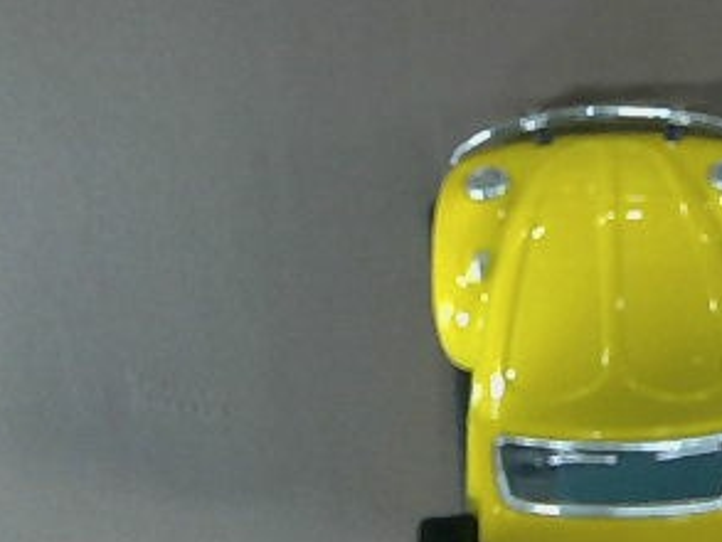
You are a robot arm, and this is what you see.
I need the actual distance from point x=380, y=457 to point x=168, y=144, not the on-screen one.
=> Around 2.2 in.
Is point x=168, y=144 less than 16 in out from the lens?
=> Yes.
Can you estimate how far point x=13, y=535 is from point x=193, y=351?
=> roughly 1.7 in
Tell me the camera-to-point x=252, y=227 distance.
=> Roughly 6.7 in from the viewpoint.
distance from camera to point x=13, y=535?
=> 7.7 in.
